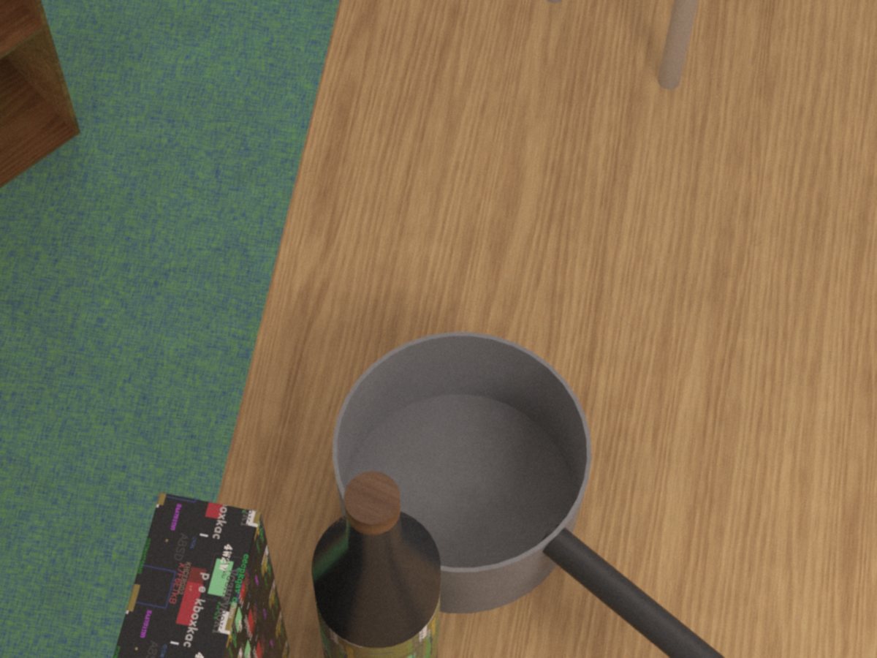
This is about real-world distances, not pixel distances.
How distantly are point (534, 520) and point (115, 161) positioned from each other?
133.0 cm

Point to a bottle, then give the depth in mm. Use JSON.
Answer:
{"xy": [377, 577], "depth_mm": 1072}

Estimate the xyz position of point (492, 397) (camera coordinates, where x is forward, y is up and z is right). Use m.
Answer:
(1.362, -0.049, 0.038)

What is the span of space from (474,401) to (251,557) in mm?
353

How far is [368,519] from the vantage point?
39.71 inches

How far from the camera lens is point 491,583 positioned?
1.241m

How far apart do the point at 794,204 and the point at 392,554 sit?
20.85 inches

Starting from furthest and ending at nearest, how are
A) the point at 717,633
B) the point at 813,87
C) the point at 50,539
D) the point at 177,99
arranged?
the point at 177,99 > the point at 50,539 > the point at 813,87 > the point at 717,633

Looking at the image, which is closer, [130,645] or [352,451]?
[130,645]

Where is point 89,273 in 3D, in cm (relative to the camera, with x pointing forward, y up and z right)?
(243.6, 7.0, -44.6)

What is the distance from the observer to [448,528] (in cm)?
132.1

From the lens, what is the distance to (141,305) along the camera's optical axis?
7.931 ft

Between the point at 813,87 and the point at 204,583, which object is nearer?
the point at 204,583

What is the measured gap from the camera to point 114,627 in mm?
2233

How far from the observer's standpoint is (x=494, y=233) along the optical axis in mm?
1428

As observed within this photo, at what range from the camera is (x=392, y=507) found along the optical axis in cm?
101.2

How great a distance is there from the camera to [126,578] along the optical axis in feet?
7.412

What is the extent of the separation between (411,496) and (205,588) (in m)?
0.323
